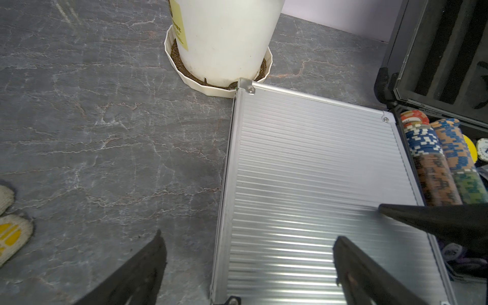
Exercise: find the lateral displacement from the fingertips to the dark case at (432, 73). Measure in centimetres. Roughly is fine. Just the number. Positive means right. 29
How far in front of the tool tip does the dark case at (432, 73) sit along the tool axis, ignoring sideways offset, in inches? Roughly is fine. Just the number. 9
